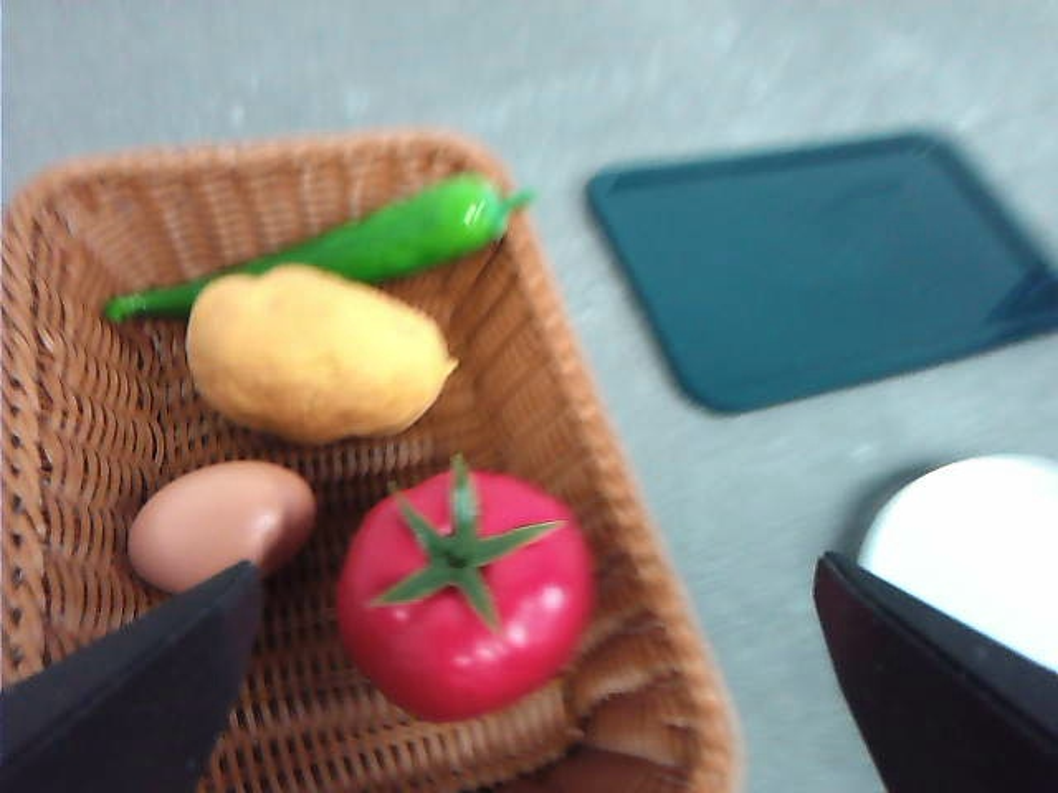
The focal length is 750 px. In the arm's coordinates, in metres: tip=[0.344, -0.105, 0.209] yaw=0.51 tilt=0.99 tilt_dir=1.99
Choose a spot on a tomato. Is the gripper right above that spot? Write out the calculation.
Tomato: pixel (465, 585)
Going straight down, the gripper lands at: (482, 769)
Error right in the picture ~ -0.011 m
Error up in the picture ~ 0.036 m
Picture right, in the arm's axes = (cos(yaw), sin(yaw)) = (cos(0.51), sin(0.51)) = (0.873, 0.488)
Picture up, in the arm's axes = (-sin(yaw), cos(yaw)) = (-0.488, 0.873)
Move = error right * picture right + error up * picture up = -0.011 * (0.873, 0.488) + 0.036 * (-0.488, 0.873) = (-0.027, 0.026) m
Target = tip + move = (0.344, -0.105) + (-0.027, 0.026) = (0.317, -0.079) m
Distance to move = sqrt((-0.027)**2 + 0.026**2) = 0.037 m
Lined up (within 0.02 m)? 0.037 >= 0.02, so no
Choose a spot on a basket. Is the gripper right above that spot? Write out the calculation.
Basket: pixel (104, 413)
Going straight down, the gripper lands at: (482, 769)
Error right in the picture ~ -0.145 m
Error up in the picture ~ 0.110 m
Picture right, in the arm's axes = (cos(yaw), sin(yaw)) = (cos(0.51), sin(0.51)) = (0.873, 0.488)
Picture up, in the arm's axes = (-sin(yaw), cos(yaw)) = (-0.488, 0.873)
Move = error right * picture right + error up * picture up = -0.145 * (0.873, 0.488) + 0.110 * (-0.488, 0.873) = (-0.180, 0.025) m
Target = tip + move = (0.344, -0.105) + (-0.180, 0.025) = (0.164, -0.080) m
Distance to move = sqrt((-0.180)**2 + 0.025**2) = 0.182 m
Lined up (within 0.02 m)? 0.182 >= 0.02, so no
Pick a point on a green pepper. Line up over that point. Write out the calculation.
Green pepper: pixel (457, 215)
Going straight down, the gripper lands at: (482, 769)
Error right in the picture ~ -0.023 m
Error up in the picture ~ 0.188 m
Picture right, in the arm's axes = (cos(yaw), sin(yaw)) = (cos(0.51), sin(0.51)) = (0.873, 0.488)
Picture up, in the arm's axes = (-sin(yaw), cos(yaw)) = (-0.488, 0.873)
Move = error right * picture right + error up * picture up = -0.023 * (0.873, 0.488) + 0.188 * (-0.488, 0.873) = (-0.112, 0.153) m
Target = tip + move = (0.344, -0.105) + (-0.112, 0.153) = (0.232, 0.048) m
Distance to move = sqrt((-0.112)**2 + 0.153**2) = 0.190 m
Lined up before moving (within 0.02 m)? 0.190 >= 0.02, so no
